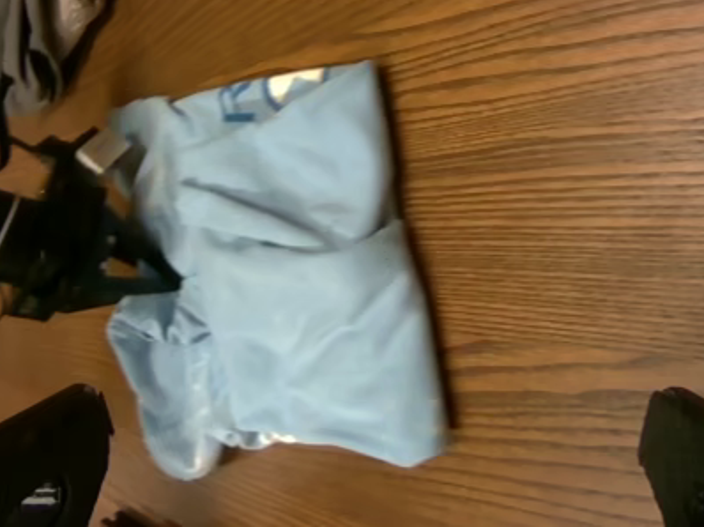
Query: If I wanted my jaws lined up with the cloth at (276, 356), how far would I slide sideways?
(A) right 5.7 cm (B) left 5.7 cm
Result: B
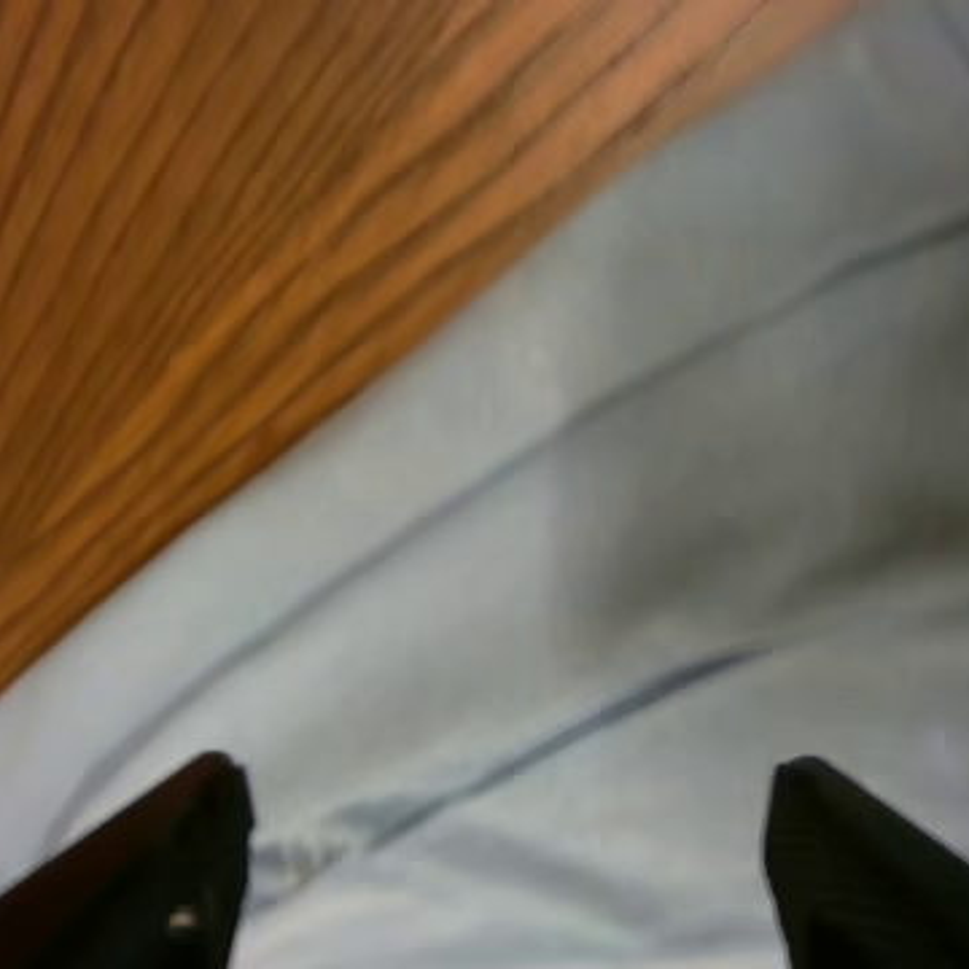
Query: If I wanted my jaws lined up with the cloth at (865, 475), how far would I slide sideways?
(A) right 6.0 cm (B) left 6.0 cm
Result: A
